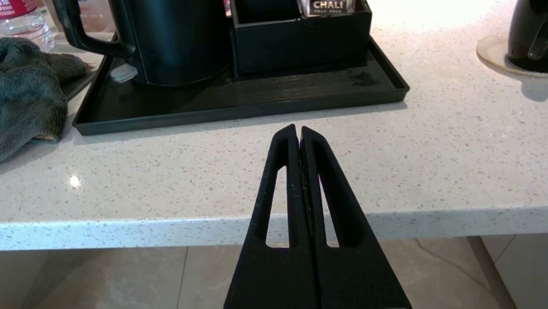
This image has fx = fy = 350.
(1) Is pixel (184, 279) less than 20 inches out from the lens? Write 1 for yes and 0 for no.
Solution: 0
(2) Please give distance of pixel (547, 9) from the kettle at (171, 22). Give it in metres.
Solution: 0.394 metres
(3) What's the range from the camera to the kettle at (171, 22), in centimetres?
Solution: 37.0 centimetres
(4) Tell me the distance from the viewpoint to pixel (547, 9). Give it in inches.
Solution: 14.5 inches
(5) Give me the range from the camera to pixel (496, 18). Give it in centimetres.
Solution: 53.2 centimetres
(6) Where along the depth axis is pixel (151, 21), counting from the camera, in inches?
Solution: 14.4 inches
